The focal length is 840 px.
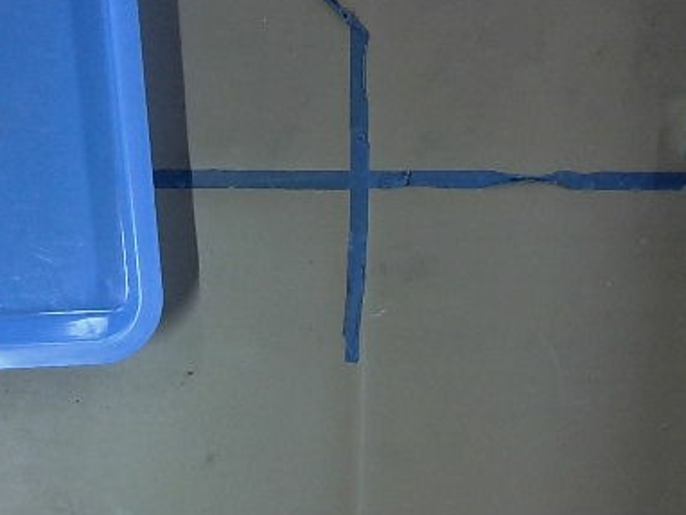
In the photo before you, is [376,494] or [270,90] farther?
[376,494]

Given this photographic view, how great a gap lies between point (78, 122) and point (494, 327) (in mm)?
254

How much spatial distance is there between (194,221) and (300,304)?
7.4cm

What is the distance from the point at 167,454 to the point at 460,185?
22.5 centimetres

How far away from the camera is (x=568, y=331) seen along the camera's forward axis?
0.467 meters

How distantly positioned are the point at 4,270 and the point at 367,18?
24.1 cm

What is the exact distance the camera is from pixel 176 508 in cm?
47.7

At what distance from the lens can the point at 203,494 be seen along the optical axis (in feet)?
1.563

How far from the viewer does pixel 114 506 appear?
18.78 inches

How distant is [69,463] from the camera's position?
47.3cm

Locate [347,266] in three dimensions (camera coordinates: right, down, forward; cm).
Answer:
(0.2, 0.5, 46.1)

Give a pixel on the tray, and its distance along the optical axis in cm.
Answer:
(140, 234), 42.8 cm

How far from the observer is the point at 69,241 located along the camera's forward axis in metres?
0.457

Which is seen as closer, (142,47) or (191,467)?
(142,47)

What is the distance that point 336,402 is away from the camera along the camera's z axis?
470 mm

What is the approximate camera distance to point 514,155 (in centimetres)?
45.5

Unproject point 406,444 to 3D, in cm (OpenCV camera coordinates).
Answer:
(3.6, 10.7, 47.4)
